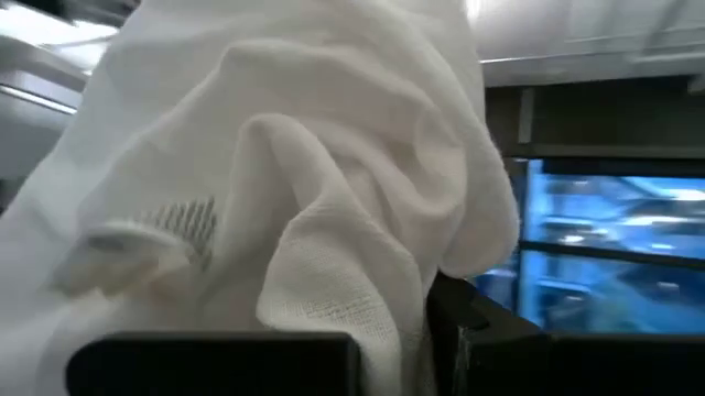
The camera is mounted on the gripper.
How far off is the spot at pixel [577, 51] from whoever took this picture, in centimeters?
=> around 249.3 centimeters
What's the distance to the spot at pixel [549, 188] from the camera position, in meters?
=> around 2.814 meters
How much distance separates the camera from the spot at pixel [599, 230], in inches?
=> around 104.5 inches
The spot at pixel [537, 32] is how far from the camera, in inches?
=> around 95.0 inches
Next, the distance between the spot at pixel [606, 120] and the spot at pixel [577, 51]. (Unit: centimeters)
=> around 60.7 centimeters
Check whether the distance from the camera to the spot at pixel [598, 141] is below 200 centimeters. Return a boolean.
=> false
